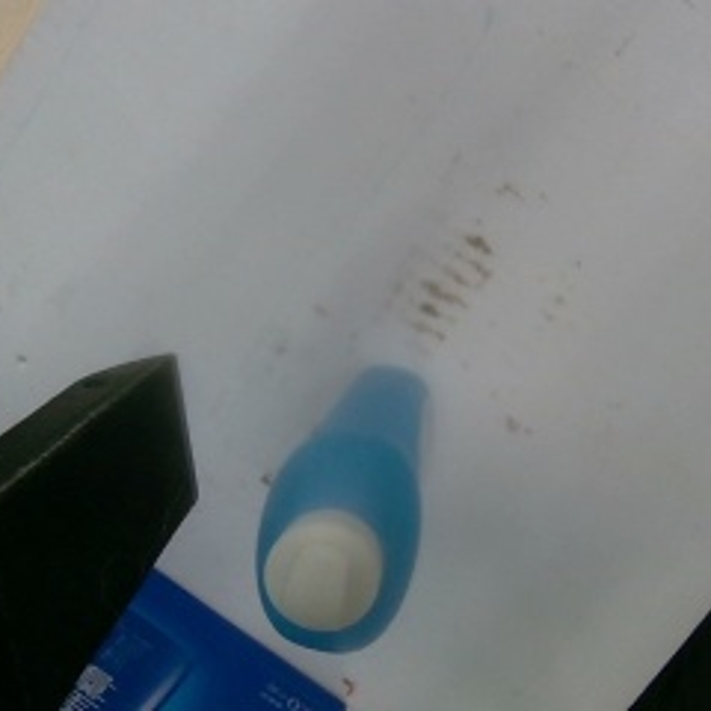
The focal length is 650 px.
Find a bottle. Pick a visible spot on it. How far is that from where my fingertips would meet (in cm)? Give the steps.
Where the fingertips would meet: pixel (496, 398), depth ≈ 11.4 cm
Bottle: pixel (342, 513), depth ≈ 18.8 cm
Forward = object depth - fingertip depth = 18.8 - 11.4 = 7.4 cm
Right of the fingertips ≈ -3.9 cm
Down from the fingertips ≈ 3.9 cm
Total distance = sqrt(forward^2 + right^2 + down^2) = sqrt(7.4^2 + (-3.9)^2 + 3.9^2) = 9.2 cm
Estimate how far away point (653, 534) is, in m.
0.372
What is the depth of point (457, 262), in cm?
35.6
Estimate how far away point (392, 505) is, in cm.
20.8
